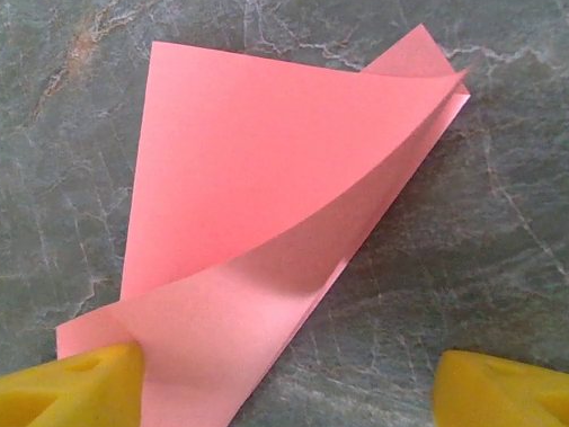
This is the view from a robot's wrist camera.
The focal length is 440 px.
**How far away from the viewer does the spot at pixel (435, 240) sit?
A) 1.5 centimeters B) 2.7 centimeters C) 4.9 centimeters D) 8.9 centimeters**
D

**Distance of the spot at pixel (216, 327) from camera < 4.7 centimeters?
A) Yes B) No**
B

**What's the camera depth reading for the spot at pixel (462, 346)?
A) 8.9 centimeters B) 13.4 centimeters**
A

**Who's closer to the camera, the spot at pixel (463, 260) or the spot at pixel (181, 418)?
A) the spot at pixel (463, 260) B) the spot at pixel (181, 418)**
A

